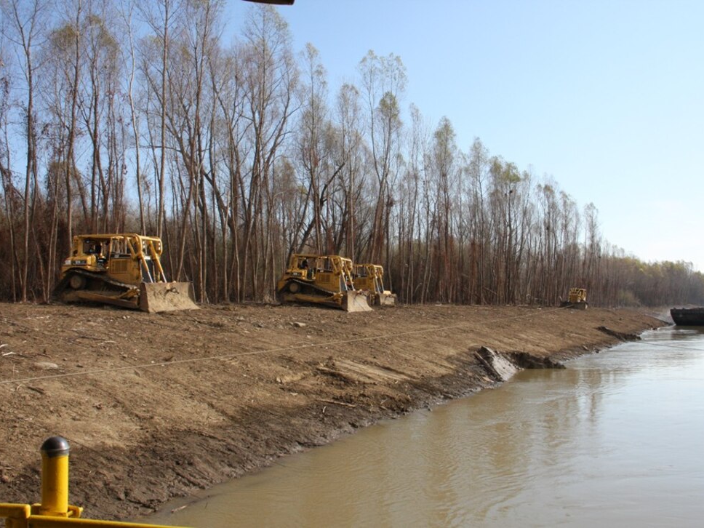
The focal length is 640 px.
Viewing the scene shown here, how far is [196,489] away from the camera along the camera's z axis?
740cm

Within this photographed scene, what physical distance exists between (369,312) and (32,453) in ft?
68.7

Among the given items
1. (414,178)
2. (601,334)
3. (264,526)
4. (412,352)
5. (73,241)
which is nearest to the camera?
(264,526)

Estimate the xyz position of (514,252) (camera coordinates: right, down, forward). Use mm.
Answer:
(15301, -1059, 59940)

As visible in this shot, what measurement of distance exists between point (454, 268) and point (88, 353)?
4178cm

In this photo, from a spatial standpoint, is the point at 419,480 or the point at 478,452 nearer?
the point at 419,480

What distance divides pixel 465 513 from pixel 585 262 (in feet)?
247

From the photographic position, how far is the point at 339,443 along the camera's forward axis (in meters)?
10.0

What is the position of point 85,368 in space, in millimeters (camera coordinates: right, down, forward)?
(-4206, 1648, 10113)

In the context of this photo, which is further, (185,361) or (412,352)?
(412,352)

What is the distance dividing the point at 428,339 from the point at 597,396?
577 cm

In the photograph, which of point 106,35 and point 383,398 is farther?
point 106,35

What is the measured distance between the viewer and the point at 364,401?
1228 cm

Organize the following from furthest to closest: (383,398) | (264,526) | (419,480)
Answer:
1. (383,398)
2. (419,480)
3. (264,526)

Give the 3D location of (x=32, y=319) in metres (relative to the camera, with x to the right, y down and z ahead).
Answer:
(-6.85, 1.19, 13.75)

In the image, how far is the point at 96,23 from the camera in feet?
81.1

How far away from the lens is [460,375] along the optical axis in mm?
16899

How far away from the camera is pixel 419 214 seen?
49.5 metres

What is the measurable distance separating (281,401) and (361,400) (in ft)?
6.36

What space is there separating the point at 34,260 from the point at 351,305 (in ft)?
51.9

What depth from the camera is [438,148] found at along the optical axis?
4676cm

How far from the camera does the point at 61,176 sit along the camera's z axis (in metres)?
31.8

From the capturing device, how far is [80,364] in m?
10.3
